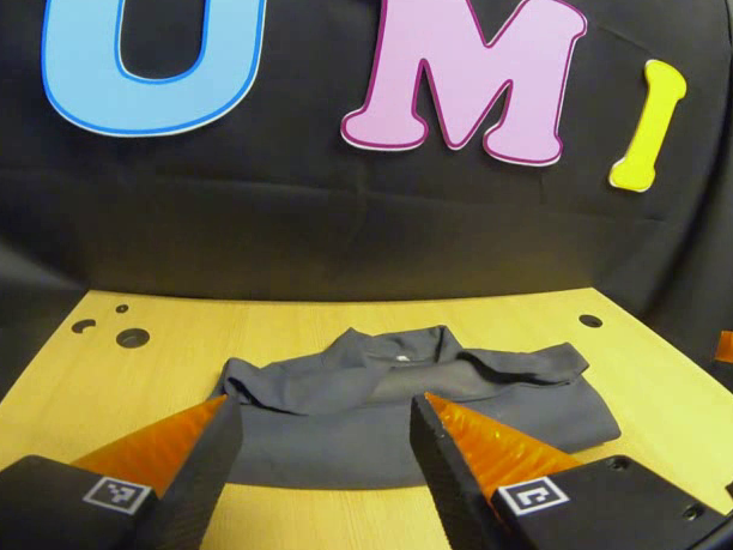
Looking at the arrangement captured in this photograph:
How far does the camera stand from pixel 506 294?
2.425 feet

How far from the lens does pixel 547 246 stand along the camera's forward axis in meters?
0.67

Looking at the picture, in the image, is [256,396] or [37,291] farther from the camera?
[37,291]

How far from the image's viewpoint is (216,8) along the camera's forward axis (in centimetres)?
30.7

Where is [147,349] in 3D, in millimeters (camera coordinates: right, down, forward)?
(-313, 133, 485)

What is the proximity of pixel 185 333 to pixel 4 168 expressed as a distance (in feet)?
1.33

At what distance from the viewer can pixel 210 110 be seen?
1.267ft

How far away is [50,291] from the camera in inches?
20.39

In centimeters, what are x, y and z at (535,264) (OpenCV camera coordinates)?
(33.0, -1.6, 69.4)

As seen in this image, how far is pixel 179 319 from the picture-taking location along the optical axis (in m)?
0.56

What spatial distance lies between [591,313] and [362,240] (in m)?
0.53

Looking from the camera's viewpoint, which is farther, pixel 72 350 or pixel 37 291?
pixel 37 291

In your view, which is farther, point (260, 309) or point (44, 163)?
point (260, 309)

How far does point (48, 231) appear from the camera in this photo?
0.44 meters

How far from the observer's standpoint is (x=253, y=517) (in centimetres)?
28.2

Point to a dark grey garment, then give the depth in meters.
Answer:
(388, 397), 0.462 meters

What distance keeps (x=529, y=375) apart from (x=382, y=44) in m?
0.53

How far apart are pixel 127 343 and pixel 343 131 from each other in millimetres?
463
